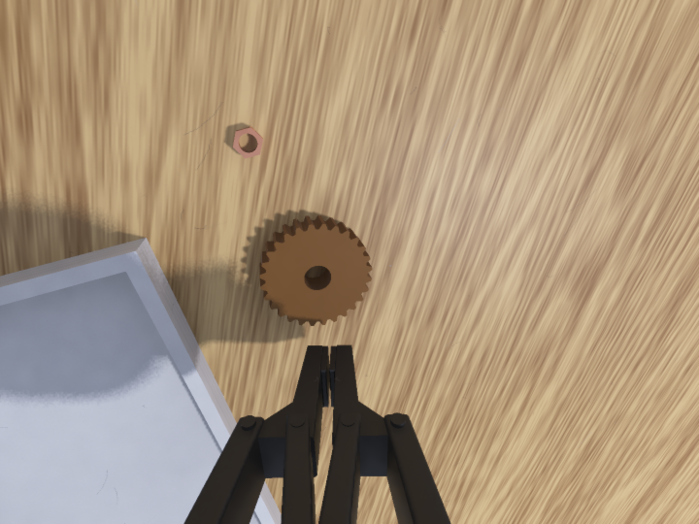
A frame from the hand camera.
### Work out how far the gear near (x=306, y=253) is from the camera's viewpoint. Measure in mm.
148

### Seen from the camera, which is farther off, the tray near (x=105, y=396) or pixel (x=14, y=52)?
tray near (x=105, y=396)

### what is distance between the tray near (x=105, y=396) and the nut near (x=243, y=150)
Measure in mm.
123

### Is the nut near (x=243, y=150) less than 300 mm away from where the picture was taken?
Yes

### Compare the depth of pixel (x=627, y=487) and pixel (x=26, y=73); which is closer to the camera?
pixel (x=26, y=73)

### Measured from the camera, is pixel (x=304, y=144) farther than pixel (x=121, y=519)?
No

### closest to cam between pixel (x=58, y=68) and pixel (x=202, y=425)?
pixel (x=58, y=68)

